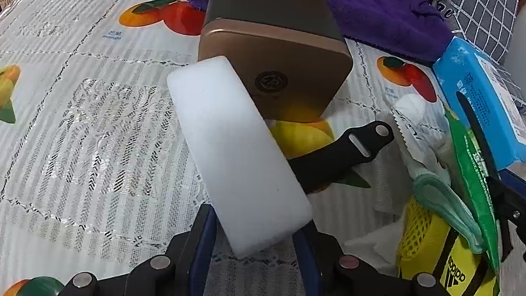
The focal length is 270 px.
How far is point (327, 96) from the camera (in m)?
0.152
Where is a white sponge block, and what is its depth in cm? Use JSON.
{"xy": [261, 204], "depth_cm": 9.0}
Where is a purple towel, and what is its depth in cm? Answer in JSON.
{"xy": [404, 24], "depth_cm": 22.1}
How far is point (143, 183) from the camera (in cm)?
13.0
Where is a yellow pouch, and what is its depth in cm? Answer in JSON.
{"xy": [430, 245], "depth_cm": 9.9}
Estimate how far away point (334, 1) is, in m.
0.212
